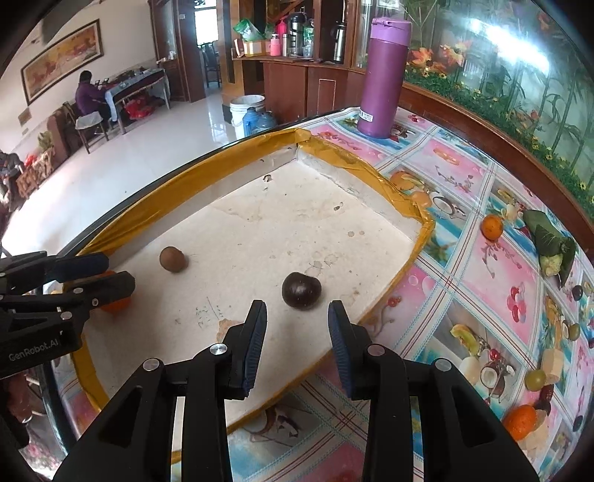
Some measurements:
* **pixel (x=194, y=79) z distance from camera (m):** 2.539
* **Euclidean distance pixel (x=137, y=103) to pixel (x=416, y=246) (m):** 4.197
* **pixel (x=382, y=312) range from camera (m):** 0.162
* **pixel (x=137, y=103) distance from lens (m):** 2.455
